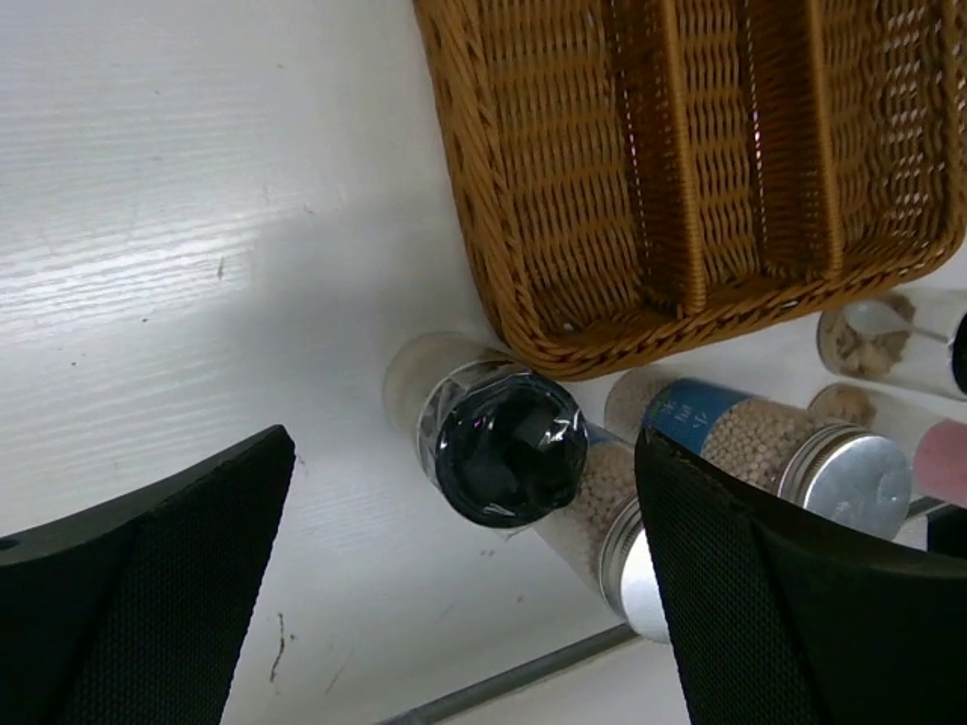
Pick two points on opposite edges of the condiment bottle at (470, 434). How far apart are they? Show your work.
Physical span: about 5.8 cm
Edge pixels: (422, 465), (553, 382)
Apparent span = sqrt((553 - 422)^2 + (465 - 382)^2) = 155 px
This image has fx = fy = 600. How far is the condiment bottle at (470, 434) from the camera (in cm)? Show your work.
Distance from the camera = focal length * physical span / apparent span = 600 * 5.8 / 155 = 22.5 cm
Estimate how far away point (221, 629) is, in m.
0.109
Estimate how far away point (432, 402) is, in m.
0.226
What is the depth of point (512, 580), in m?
0.357
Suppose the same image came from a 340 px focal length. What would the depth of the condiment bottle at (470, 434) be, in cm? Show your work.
Distance from the camera = focal length * physical span / apparent span = 340 * 5.8 / 155 = 12.7 cm
